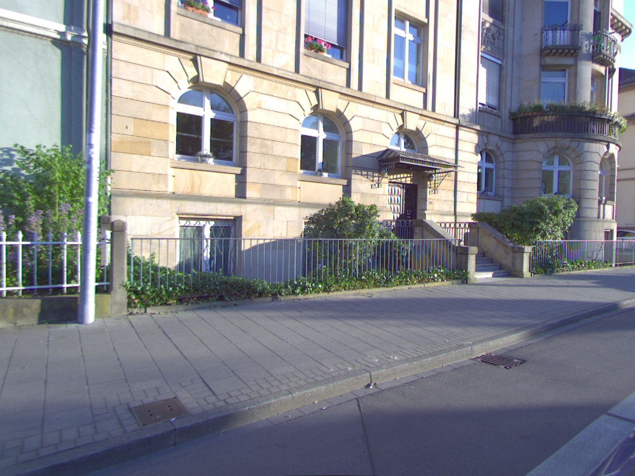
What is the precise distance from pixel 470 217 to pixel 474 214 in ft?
6.13

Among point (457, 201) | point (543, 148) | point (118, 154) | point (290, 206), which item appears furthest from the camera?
point (543, 148)

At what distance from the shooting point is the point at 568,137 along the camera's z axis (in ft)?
54.3

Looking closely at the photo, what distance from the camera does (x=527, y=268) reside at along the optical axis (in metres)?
11.6

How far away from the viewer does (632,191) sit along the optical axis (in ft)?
96.5

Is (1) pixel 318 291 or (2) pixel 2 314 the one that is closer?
(2) pixel 2 314

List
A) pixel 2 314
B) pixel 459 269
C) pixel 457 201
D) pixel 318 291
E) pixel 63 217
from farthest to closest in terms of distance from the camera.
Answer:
pixel 457 201, pixel 459 269, pixel 318 291, pixel 63 217, pixel 2 314

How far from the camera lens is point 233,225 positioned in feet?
35.1

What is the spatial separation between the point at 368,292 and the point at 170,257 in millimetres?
4791

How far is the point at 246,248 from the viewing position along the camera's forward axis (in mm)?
10572

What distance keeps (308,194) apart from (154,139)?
4432 millimetres

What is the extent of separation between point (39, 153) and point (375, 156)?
904 cm

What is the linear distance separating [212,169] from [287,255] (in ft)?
10.0

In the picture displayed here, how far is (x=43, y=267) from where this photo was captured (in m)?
6.20

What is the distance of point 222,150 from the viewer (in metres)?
13.9

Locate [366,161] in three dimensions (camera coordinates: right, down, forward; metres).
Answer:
(1.61, -2.41, 12.83)

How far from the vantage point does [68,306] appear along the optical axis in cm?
538

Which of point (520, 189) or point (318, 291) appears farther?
point (520, 189)

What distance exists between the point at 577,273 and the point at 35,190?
47.2ft

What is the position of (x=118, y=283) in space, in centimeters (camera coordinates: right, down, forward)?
(-281, 63, 569)

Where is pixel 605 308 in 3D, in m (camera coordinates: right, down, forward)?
(5.83, 1.37, 7.78)

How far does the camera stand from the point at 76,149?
27.9ft

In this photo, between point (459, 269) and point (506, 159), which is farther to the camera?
point (506, 159)
